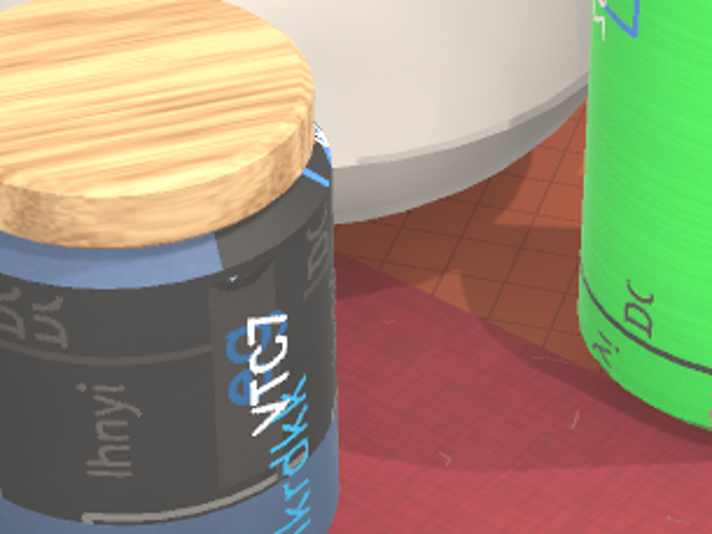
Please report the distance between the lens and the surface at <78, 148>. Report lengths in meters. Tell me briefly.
Maybe 0.495 m.
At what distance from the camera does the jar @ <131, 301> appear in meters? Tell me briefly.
I'd estimate 0.495 m.
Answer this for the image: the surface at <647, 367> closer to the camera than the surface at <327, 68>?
yes
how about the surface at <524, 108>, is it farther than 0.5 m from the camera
yes
